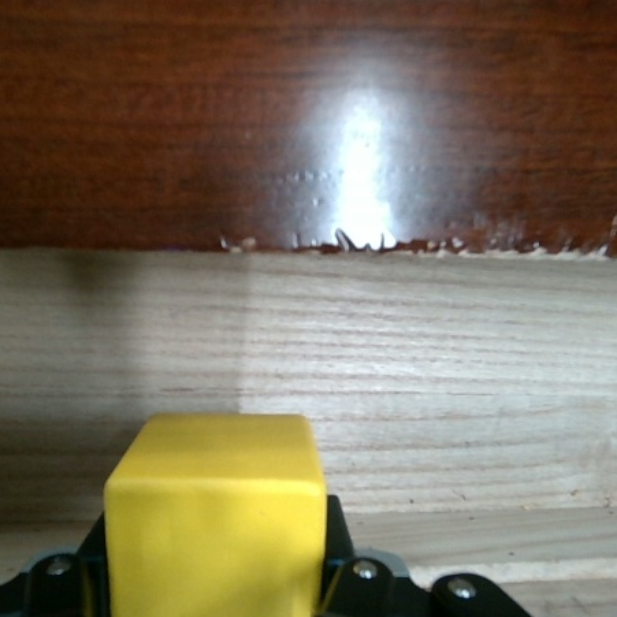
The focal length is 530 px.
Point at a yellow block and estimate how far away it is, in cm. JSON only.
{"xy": [214, 498], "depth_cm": 11.7}
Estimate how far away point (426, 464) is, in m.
0.231
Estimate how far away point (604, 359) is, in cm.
23.5
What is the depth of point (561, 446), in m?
0.239
